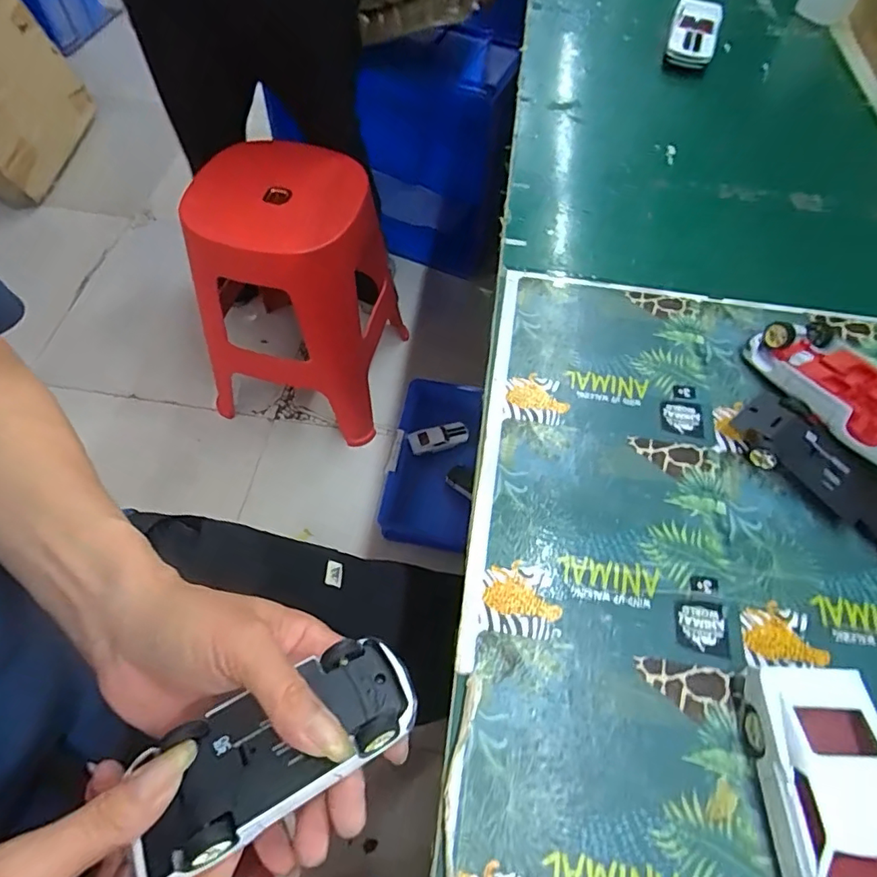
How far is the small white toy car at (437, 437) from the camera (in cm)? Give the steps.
Endpoints: (408, 445), (469, 431)
Physical size ≈ 13.7 cm
Apparent size = √((469 − 408)² + (445 − 431)²) = 63 px
Focal length ≈ 530 px
Depth = focal length × physical size ÷ apparent size = 530 × 13.7 ÷ 63 = 115.3 cm
